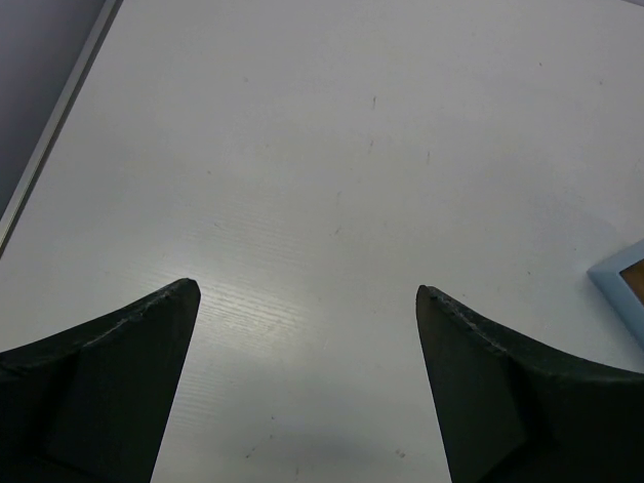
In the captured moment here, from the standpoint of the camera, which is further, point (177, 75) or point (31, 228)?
point (177, 75)

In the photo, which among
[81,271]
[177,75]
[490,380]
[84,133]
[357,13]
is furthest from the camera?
[357,13]

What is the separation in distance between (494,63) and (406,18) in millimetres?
118

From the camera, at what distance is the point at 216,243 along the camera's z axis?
0.38 meters

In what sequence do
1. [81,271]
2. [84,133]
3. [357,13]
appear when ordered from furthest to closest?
[357,13], [84,133], [81,271]

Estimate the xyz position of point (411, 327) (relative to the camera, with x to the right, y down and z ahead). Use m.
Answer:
(0.086, 0.082, 0.383)

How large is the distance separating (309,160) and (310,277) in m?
0.12

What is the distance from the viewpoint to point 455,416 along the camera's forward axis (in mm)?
106

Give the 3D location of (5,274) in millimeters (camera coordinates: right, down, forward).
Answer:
(-280, 29, 352)

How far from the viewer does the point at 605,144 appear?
1.542ft

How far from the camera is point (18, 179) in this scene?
40.7cm

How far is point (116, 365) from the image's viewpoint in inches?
3.62

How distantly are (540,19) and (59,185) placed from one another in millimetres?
588

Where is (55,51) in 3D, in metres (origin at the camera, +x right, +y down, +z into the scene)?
(-0.282, -0.201, 0.423)

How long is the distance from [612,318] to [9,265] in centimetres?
58.5

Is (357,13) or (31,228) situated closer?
(31,228)

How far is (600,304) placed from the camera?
41.5 centimetres

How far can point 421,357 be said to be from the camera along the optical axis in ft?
1.24

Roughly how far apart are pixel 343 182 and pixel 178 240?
171 millimetres

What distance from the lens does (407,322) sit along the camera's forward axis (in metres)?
0.38

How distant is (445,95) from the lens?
460mm

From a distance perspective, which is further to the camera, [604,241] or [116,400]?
[604,241]

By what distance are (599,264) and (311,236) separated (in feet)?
1.02
